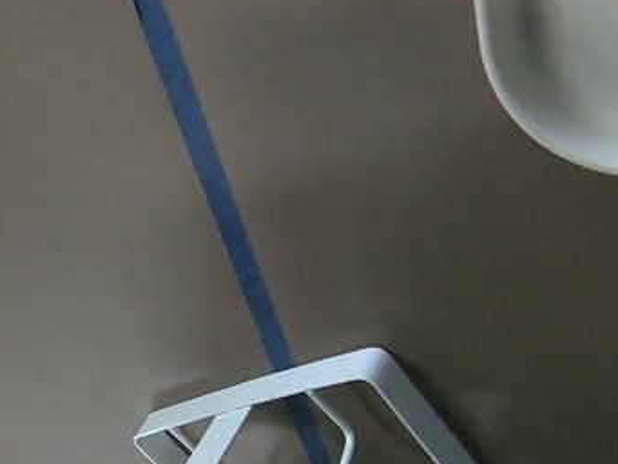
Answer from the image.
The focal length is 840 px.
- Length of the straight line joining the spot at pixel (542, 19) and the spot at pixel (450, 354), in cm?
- about 11.2 centimetres
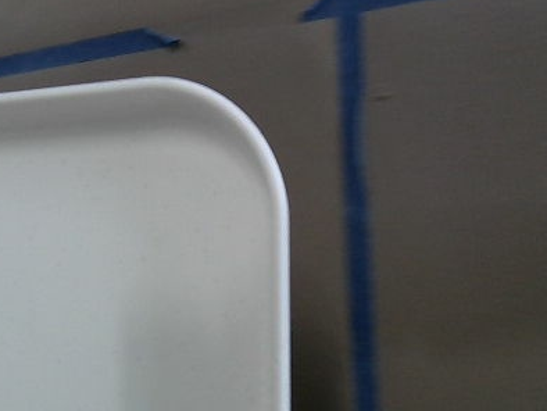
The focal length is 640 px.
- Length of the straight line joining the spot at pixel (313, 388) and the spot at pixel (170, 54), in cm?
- about 15.4 centimetres
